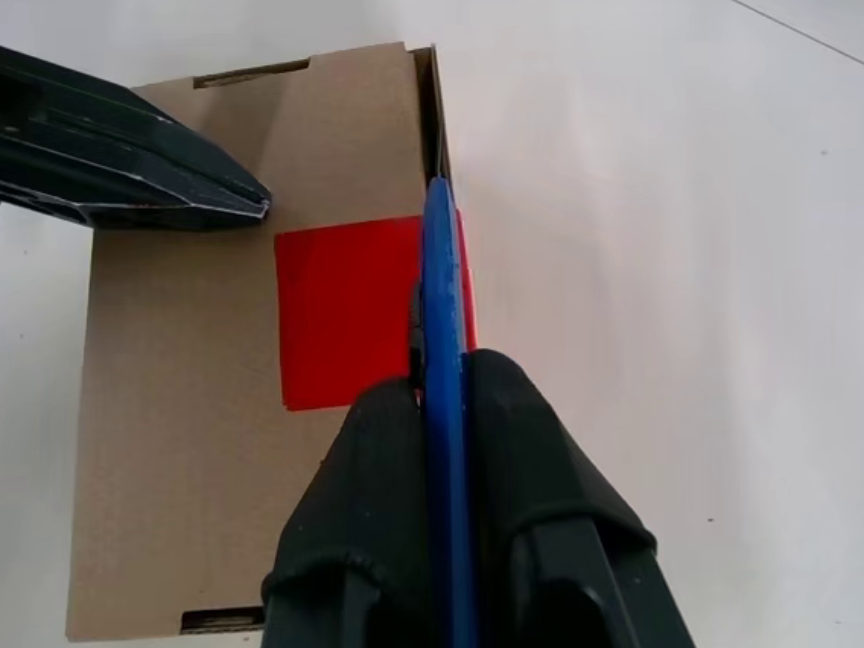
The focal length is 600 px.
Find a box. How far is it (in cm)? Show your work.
Pixel: (231, 343)
Opposite edges: (237, 629), (281, 64)
Size in pixels = √((281 − 237)² + (629 − 64)²) = 567 px
Actual size ≈ 13.3 cm
Distance from the camera = focal length × actual size / size in pixels = 600 × 13.3 / 567 = 14.1 cm
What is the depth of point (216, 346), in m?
0.134
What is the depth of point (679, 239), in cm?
21.4
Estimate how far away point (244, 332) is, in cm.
13.4
